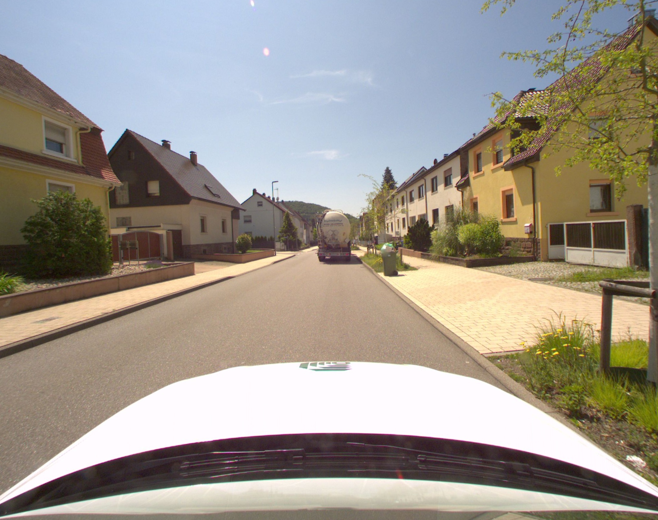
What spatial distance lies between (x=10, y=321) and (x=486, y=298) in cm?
1000

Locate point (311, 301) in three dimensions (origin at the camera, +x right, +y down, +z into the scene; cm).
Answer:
(-47, 106, 828)

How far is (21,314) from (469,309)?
31.0ft

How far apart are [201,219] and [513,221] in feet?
70.6

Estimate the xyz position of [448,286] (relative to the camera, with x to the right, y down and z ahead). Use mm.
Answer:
(3590, 789, 9588)

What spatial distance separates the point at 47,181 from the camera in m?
11.7

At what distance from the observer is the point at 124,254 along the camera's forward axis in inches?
654

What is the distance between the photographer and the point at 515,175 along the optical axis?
15.1 m

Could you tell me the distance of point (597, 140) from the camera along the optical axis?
2.92m

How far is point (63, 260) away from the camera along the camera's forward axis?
9968 millimetres

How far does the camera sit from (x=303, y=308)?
734cm

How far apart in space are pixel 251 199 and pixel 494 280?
51.6 m

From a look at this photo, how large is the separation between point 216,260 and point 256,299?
15380 millimetres

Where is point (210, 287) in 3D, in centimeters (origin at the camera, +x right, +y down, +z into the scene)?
(-433, 97, 1138)

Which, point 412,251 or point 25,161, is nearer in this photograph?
point 25,161

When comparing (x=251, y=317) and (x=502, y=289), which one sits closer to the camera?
(x=251, y=317)

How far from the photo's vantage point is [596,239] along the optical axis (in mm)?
10957

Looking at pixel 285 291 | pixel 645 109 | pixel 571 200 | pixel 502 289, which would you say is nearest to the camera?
pixel 645 109

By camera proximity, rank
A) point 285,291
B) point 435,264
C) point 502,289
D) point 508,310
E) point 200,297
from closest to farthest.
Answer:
1. point 508,310
2. point 502,289
3. point 200,297
4. point 285,291
5. point 435,264

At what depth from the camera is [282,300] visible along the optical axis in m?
8.37

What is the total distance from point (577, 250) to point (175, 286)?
14583 mm

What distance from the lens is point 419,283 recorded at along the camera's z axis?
1074cm

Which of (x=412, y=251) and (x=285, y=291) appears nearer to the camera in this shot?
(x=285, y=291)
